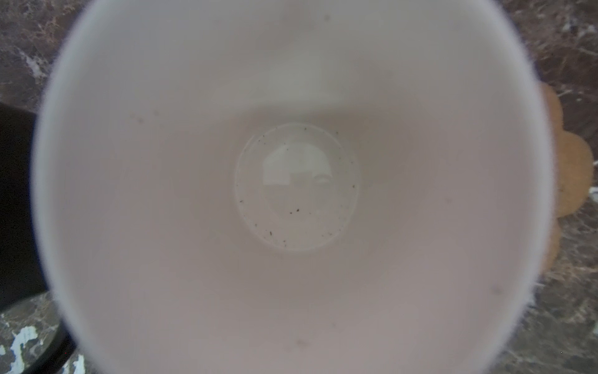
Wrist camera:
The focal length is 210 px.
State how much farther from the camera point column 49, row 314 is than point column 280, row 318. 95 millimetres
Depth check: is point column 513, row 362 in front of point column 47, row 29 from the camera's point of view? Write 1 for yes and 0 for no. 1
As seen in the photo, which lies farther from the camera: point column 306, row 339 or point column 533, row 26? Point column 533, row 26
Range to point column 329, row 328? 72 millimetres
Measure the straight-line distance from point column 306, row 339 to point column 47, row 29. 284 millimetres
